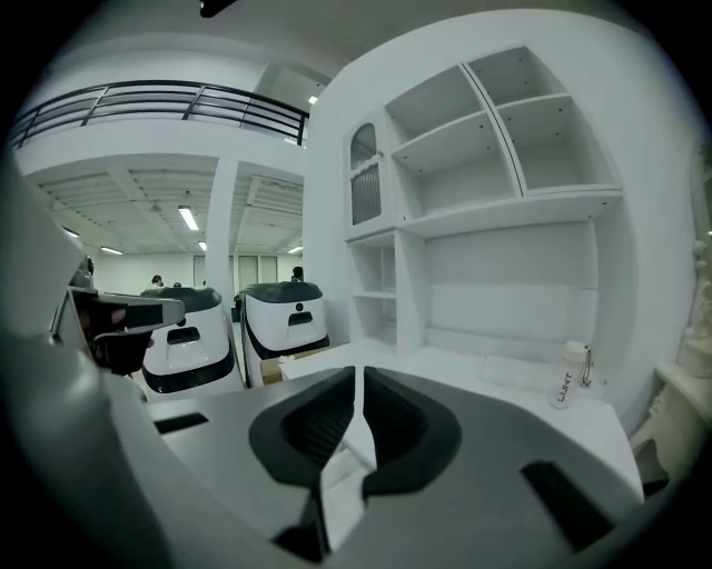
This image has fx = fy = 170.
please estimate depth for point [355, 361] -> I'd estimate 25.1 in.
Report the point-to-point distance between point [355, 361] and point [223, 261]. -> Approximately 61.7 in.
I want to know how far point [229, 355] is from the camera. -> Depth: 32.9 in.
At what distance from the camera does point [433, 295] appear? -> Close to 29.8 in.
Out of point [266, 302] and point [470, 192], which one is the farther away? -> That would be point [266, 302].
